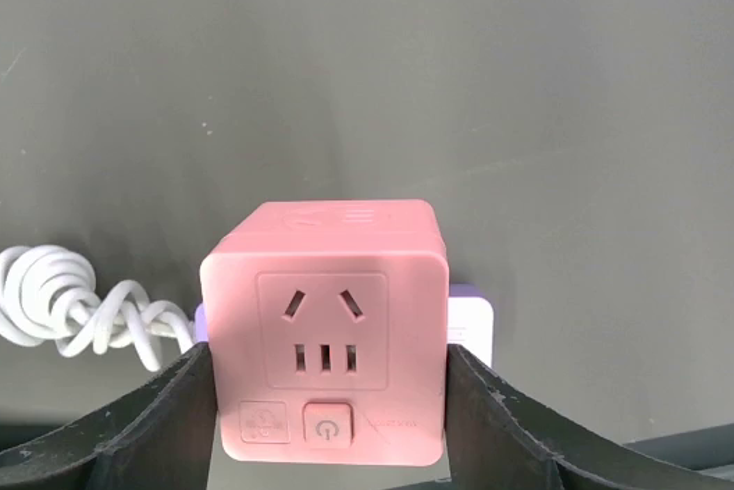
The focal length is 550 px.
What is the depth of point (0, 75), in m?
0.309
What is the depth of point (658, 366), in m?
0.323
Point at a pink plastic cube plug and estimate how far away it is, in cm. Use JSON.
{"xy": [325, 332], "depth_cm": 13.0}
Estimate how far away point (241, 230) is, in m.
0.147
